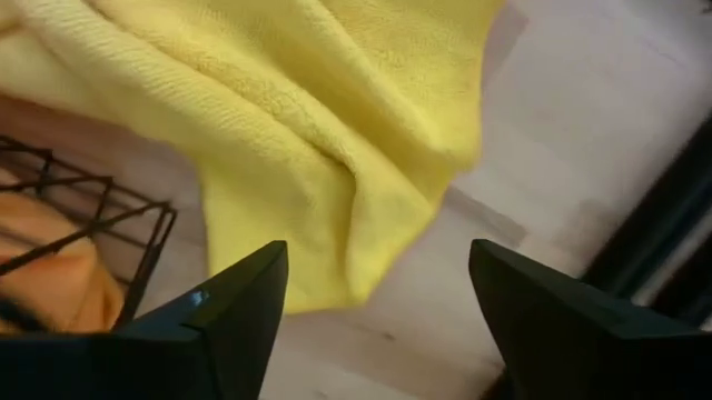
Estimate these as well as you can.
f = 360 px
(1) how far is the hand from the yellow microfiber towel located at (309, 95) at the finger tips
[A] 11.8 cm
[B] 8.3 cm
Solution: B
(2) Does the end effector need a leftward or rightward shift to align with the orange towel located at (62, 287)?
[A] left
[B] right
Solution: A
(3) How much further along its pointing direction must the tool tip go to reach the level of the orange towel located at (62, 287)?
[A] 4.0 cm
[B] 18.3 cm
[C] 39.1 cm
[D] 8.6 cm
Solution: A
(4) by how far is the orange towel located at (62, 287) above or below the gripper axis in the wrist cam image
[A] up by 3.9 cm
[B] down by 3.9 cm
Solution: B
